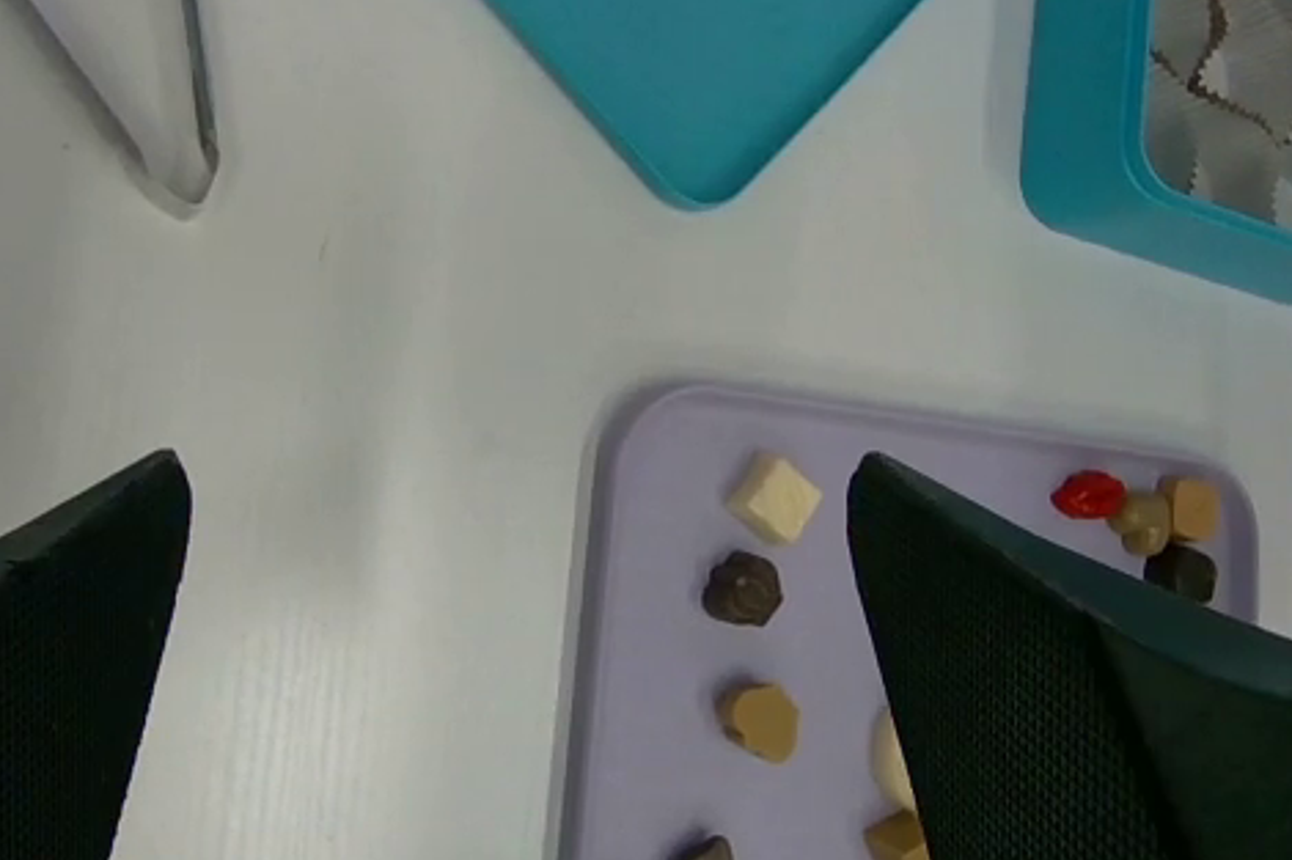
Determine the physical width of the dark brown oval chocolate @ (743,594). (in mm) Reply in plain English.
The breadth of the dark brown oval chocolate @ (743,594) is about 26 mm.
